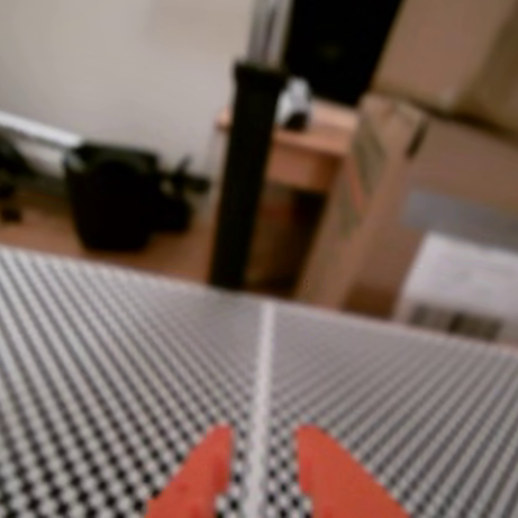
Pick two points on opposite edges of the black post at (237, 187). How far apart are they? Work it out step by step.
Actual size ≈ 16.9 cm
Edges: (218, 286), (261, 67)
Size in pixels = sqrt((261 - 218)^2 + (286 - 67)^2) = 223 px
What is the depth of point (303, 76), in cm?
112.9
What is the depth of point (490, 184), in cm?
44.2
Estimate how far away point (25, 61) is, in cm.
128.7
